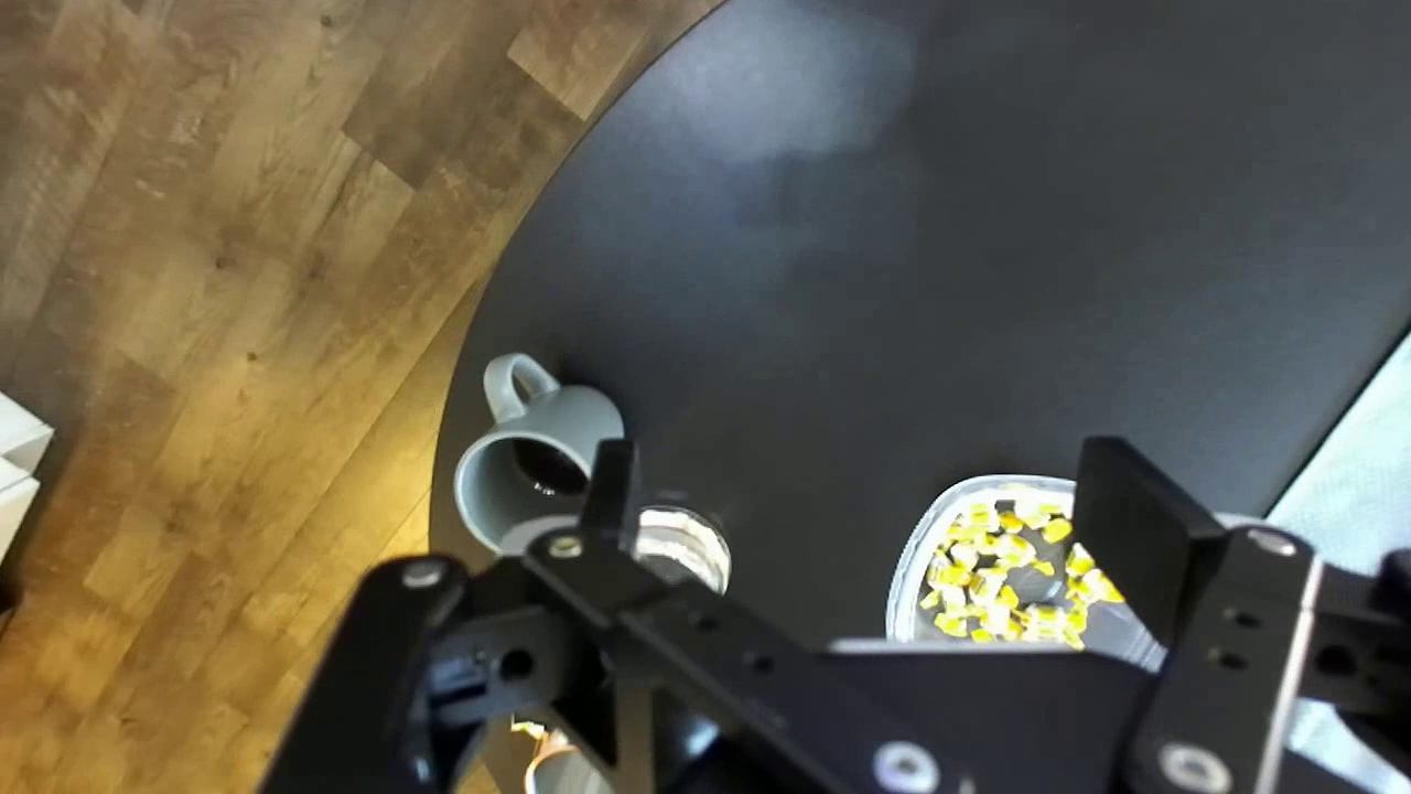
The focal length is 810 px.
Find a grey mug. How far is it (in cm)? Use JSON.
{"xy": [526, 464], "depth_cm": 53.6}
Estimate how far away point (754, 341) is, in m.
0.528
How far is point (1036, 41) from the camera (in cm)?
44.0
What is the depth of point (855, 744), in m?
0.071
